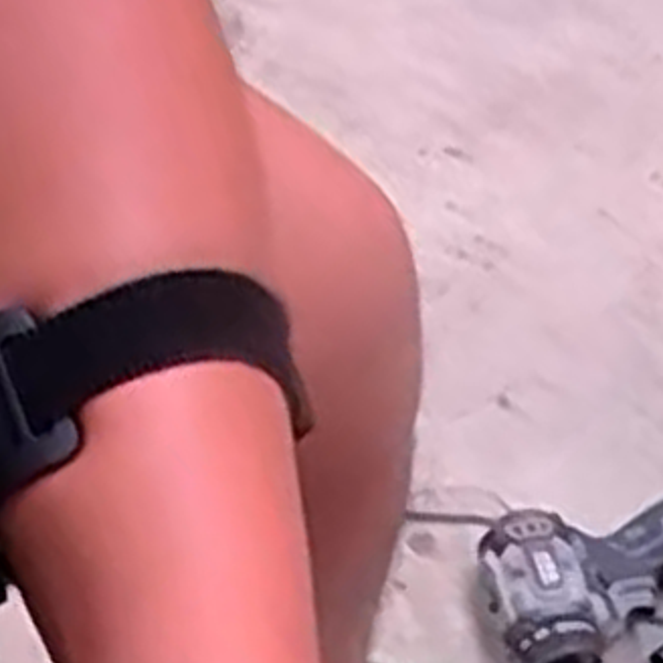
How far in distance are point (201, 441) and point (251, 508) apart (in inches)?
0.67

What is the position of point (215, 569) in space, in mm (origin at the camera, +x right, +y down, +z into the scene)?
(-23, 46, 292)

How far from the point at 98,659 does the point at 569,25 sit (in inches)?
43.98

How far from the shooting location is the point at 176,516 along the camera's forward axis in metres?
0.296

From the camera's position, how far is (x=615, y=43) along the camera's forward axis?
51.28 inches

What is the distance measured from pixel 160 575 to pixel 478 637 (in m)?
0.685

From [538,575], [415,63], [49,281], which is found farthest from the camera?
[415,63]

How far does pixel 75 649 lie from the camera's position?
28.7 centimetres

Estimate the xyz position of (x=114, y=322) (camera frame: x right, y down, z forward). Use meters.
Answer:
(-0.045, -0.002, 0.315)

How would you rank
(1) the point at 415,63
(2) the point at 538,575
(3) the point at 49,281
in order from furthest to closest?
(1) the point at 415,63 → (2) the point at 538,575 → (3) the point at 49,281

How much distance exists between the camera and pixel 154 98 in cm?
34.1

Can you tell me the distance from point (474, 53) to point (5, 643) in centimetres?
67.0

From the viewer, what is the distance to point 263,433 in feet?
1.052

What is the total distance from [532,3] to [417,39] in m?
0.108

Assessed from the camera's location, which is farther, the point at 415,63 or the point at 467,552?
the point at 415,63

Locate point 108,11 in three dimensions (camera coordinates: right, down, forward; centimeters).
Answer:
(-4.9, -7.0, 34.5)

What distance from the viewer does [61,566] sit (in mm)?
297

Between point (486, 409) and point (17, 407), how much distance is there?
78.5 cm

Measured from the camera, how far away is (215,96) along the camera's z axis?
351 millimetres

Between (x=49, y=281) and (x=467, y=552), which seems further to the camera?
(x=467, y=552)

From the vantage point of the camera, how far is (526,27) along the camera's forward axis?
132.9 cm

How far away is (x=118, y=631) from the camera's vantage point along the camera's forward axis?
28.4 centimetres
